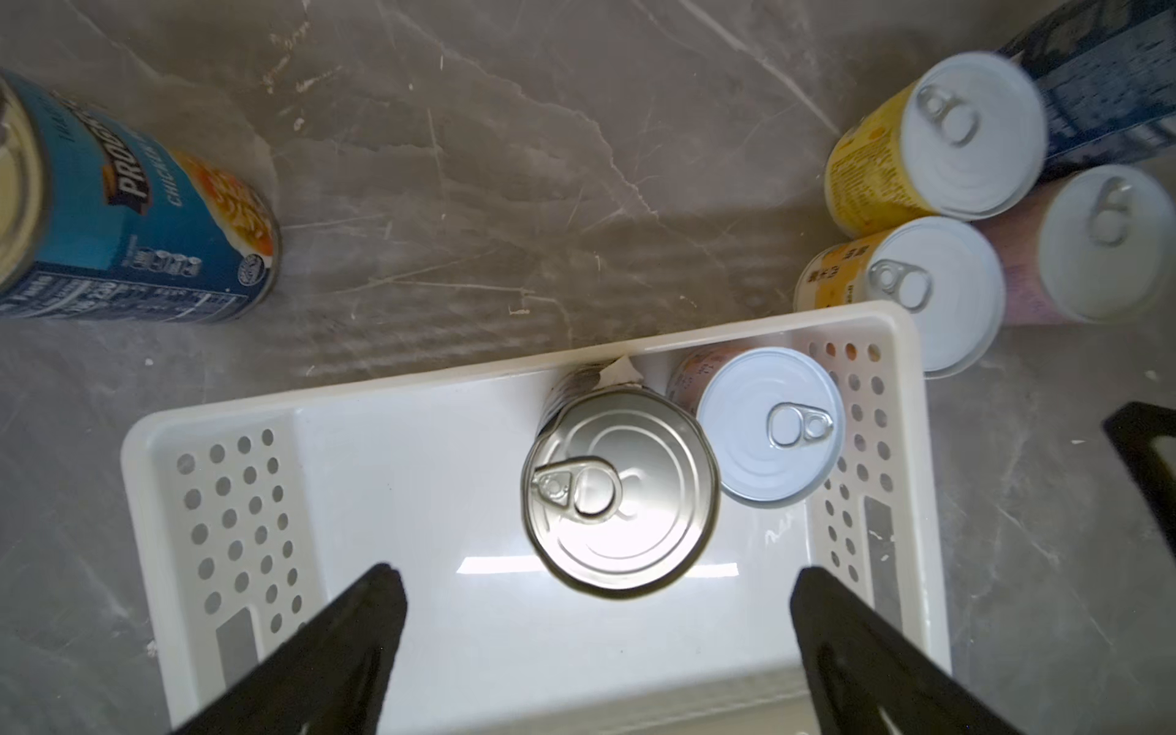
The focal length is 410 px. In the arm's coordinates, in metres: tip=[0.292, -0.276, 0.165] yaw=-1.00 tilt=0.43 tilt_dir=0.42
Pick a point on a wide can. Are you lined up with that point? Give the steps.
Wide can: pixel (618, 470)
Going straight down, the gripper lands at: (581, 495)
Error right in the picture ≈ 0.015 m
Error up in the picture ≈ 0.008 m
Picture right, in the arm's axes = (cos(yaw), sin(yaw)) = (cos(-1.00), sin(-1.00)) = (0.540, -0.841)
Picture up, in the arm's axes = (-sin(yaw), cos(yaw)) = (0.841, 0.540)
Move = error right × picture right + error up × picture up = 0.015 × (0.540, -0.841) + 0.008 × (0.841, 0.540) = (0.015, -0.008) m
New position = tip + move = (0.292, -0.276) + (0.015, -0.008) = (0.307, -0.284) m
Distance to move = √(0.015² + (-0.008)²) = 0.017 m
Lined up (within 0.02 m)? 0.017 < 0.02, so yes
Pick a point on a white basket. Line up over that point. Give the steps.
White basket: pixel (394, 457)
Going straight down, the gripper lands at: (581, 495)
Error right in the picture ≈ -0.109 m
Error up in the picture ≈ -0.013 m (measured parallel to the ground, though from here the point appears above the landing spot)
Picture right, in the arm's axes = (cos(yaw), sin(yaw)) = (cos(-1.00), sin(-1.00)) = (0.540, -0.841)
Picture up, in the arm's axes = (-sin(yaw), cos(yaw)) = (0.841, 0.540)
Move = error right × picture right + error up × picture up = -0.109 × (0.540, -0.841) + (-0.013) × (0.841, 0.540) = (-0.070, 0.085) m
New position = tip + move = (0.292, -0.276) + (-0.070, 0.085) = (0.222, -0.191) m
Distance to move = √((-0.070)² + 0.085²) = 0.110 m
Already lined up (within 0.02 m)? 0.110 ≥ 0.02, so no
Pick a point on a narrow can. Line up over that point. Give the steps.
Narrow can: pixel (945, 151)
Going straight down, the gripper lands at: (581, 495)
Error right in the picture ≈ 0.184 m
Error up in the picture ≈ 0.139 m
Picture right, in the arm's axes = (cos(yaw), sin(yaw)) = (cos(-1.00), sin(-1.00)) = (0.540, -0.841)
Picture up, in the arm's axes = (-sin(yaw), cos(yaw)) = (0.841, 0.540)
Move = error right × picture right + error up × picture up = 0.184 × (0.540, -0.841) + 0.139 × (0.841, 0.540) = (0.216, -0.080) m
New position = tip + move = (0.292, -0.276) + (0.216, -0.080) = (0.508, -0.356) m
Distance to move = √(0.216² + (-0.080)²) = 0.230 m
Already lined up (within 0.02 m)? 0.230 ≥ 0.02, so no
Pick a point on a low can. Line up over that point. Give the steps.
Low can: pixel (136, 233)
Going straight down, the gripper lands at: (581, 495)
Error right in the picture ≈ -0.175 m
Error up in the picture ≈ 0.094 m
Picture right, in the arm's axes = (cos(yaw), sin(yaw)) = (cos(-1.00), sin(-1.00)) = (0.540, -0.841)
Picture up, in the arm's axes = (-sin(yaw), cos(yaw)) = (0.841, 0.540)
Move = error right × picture right + error up × picture up = -0.175 × (0.540, -0.841) + 0.094 × (0.841, 0.540) = (-0.015, 0.198) m
New position = tip + move = (0.292, -0.276) + (-0.015, 0.198) = (0.277, -0.078) m
Distance to move = √((-0.015)² + 0.198²) = 0.199 m
Already lined up (within 0.02 m)? 0.199 ≥ 0.02, so no
